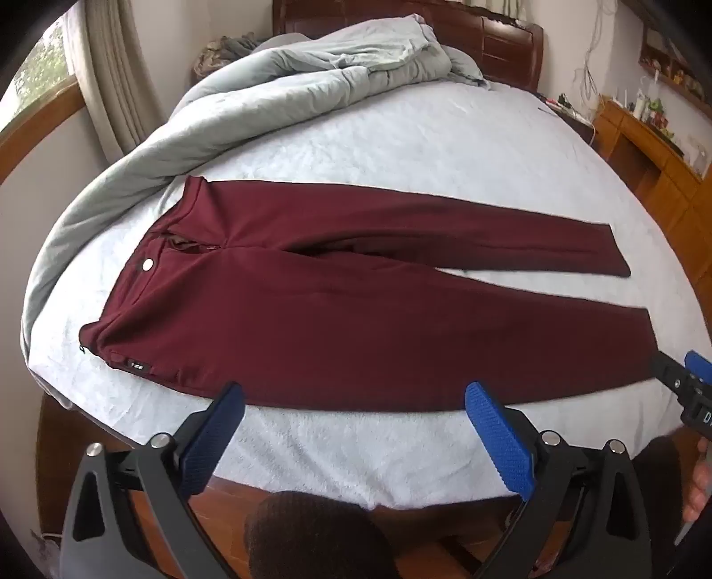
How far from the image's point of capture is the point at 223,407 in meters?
0.091

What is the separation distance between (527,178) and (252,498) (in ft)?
2.526

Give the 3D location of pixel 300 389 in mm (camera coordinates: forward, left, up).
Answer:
(265, 55, -86)

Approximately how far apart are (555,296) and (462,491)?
0.968ft

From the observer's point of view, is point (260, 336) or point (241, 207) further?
point (241, 207)

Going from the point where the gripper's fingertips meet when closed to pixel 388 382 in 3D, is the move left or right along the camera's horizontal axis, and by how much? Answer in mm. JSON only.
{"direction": "right", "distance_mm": 34}

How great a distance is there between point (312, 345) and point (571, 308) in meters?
0.363

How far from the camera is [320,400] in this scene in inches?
10.29

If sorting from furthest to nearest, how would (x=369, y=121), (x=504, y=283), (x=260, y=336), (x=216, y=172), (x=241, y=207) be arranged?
(x=369, y=121)
(x=216, y=172)
(x=241, y=207)
(x=504, y=283)
(x=260, y=336)

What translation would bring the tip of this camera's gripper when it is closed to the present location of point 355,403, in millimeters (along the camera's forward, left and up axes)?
(131, 0, -64)

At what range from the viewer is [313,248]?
36.2 cm

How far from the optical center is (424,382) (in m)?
0.270

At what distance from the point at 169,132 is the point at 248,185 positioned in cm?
27.4

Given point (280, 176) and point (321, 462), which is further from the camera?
point (280, 176)

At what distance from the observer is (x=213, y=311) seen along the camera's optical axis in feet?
0.980

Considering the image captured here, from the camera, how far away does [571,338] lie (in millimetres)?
288

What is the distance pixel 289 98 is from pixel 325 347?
674 mm

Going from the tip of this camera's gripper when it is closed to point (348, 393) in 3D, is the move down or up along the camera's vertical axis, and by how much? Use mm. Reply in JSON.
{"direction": "down", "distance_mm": 54}

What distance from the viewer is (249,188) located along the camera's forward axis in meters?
0.453

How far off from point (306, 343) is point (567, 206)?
2.009ft

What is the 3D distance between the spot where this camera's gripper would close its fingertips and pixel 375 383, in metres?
0.148

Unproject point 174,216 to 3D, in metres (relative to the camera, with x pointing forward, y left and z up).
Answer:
(0.393, 0.318, 0.153)

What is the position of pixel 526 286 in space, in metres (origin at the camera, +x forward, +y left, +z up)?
(0.344, -0.248, 0.025)

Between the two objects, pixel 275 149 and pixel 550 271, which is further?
pixel 275 149

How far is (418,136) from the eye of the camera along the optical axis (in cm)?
61.0

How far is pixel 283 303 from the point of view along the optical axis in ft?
1.024

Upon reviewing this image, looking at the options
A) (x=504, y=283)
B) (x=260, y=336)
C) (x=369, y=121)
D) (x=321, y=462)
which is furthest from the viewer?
(x=369, y=121)
